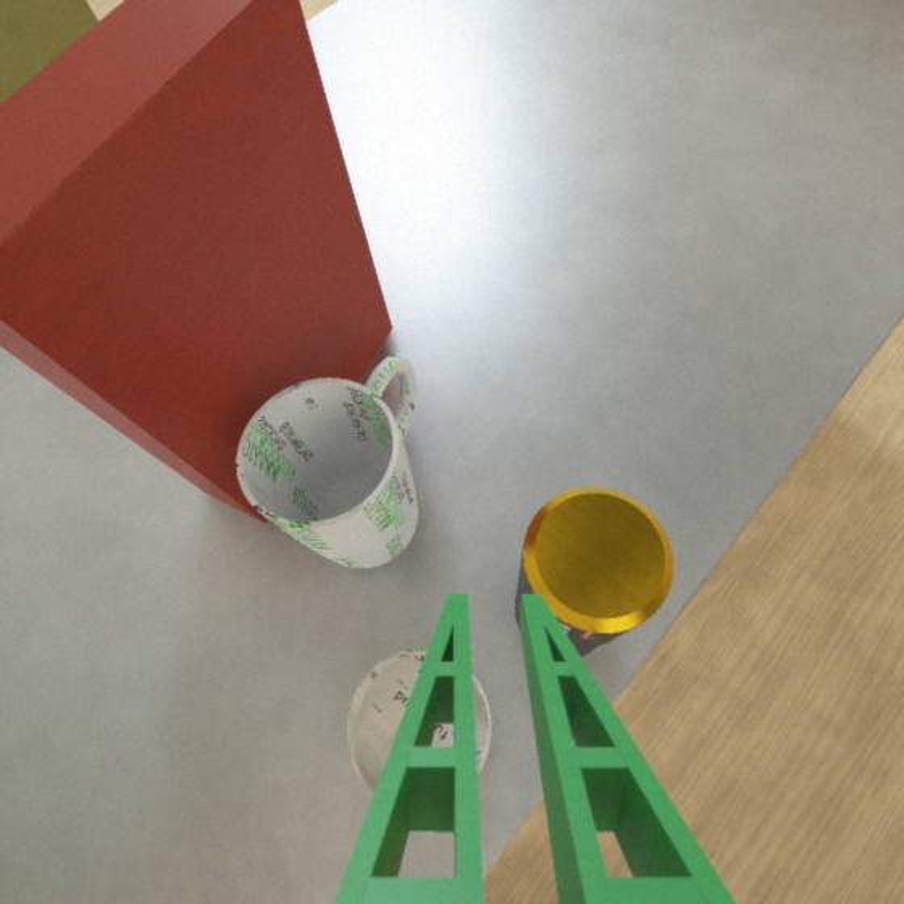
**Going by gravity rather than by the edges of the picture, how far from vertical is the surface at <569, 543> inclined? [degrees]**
90

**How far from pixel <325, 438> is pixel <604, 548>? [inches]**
7.1

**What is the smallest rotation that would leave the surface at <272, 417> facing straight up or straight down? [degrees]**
89

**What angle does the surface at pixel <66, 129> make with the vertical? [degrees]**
90

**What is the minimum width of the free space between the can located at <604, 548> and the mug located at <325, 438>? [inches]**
2.6

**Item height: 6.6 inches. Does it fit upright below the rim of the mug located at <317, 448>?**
No.

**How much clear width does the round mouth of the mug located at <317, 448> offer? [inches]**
2.8

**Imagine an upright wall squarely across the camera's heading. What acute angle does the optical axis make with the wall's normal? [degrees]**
65

